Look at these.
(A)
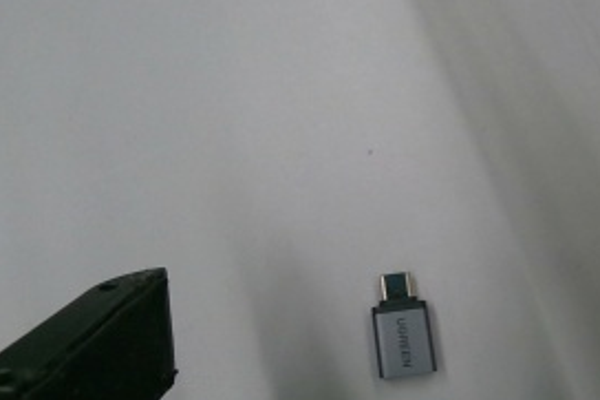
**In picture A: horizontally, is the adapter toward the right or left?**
right

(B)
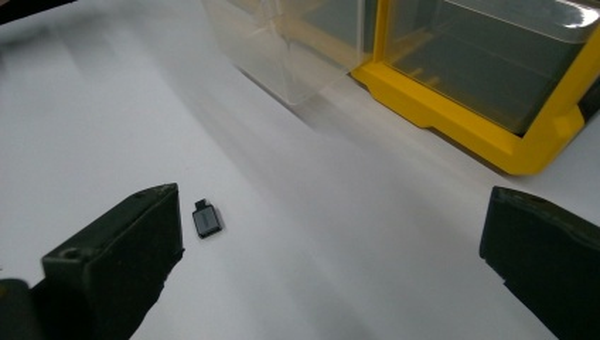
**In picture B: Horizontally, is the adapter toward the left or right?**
left

